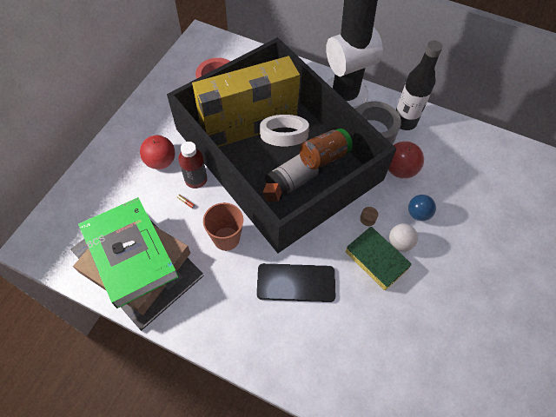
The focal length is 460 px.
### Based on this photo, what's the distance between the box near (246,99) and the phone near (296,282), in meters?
Somewhere around 0.395 m.

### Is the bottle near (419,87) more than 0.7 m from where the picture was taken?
Yes.

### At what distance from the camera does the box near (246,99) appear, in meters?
Approximately 0.976 m.

